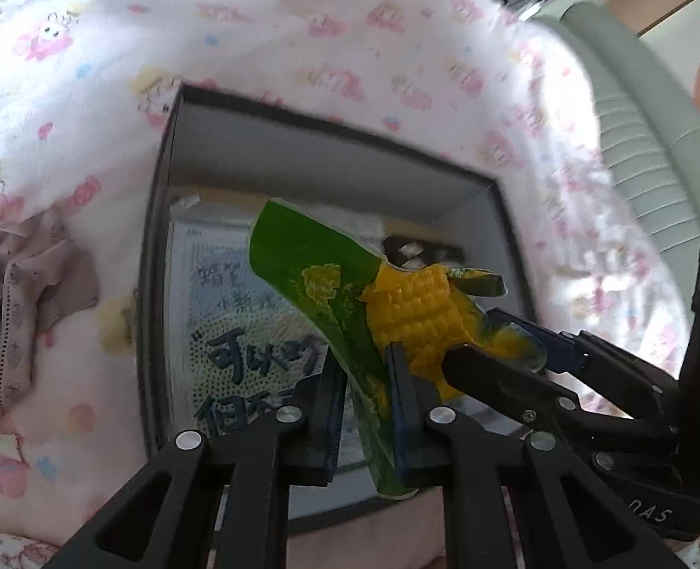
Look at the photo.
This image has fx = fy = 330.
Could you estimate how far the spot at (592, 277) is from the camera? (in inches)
approximately 16.6 in
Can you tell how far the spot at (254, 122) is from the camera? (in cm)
approximately 18.0 cm
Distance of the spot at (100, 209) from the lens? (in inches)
approximately 7.2 in
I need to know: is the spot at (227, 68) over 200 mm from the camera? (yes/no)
yes
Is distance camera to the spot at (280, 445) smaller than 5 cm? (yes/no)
no
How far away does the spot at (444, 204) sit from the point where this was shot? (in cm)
approximately 31.8 cm
